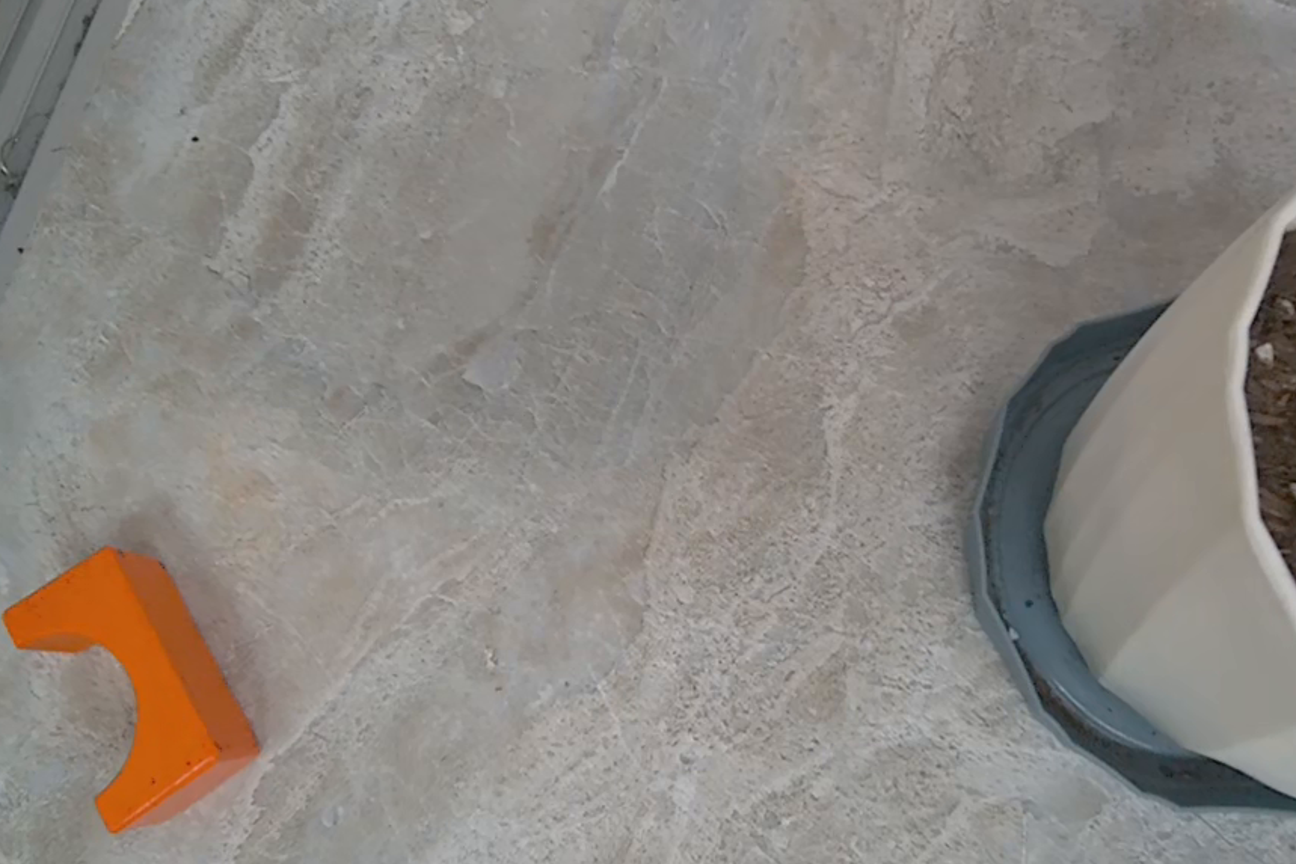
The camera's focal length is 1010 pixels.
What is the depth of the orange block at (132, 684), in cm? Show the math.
Real size ~ 6.4 cm
Edges: (74, 568), (191, 802)
Apparent size = sqrt((191 - 74)**2 + (802 - 568)**2) = 262 px
Depth = focal length * real size / apparent size = 1010 * 6.4 / 262 = 24.7 cm
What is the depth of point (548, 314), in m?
0.31
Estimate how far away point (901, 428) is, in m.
0.31
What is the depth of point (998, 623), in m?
0.29
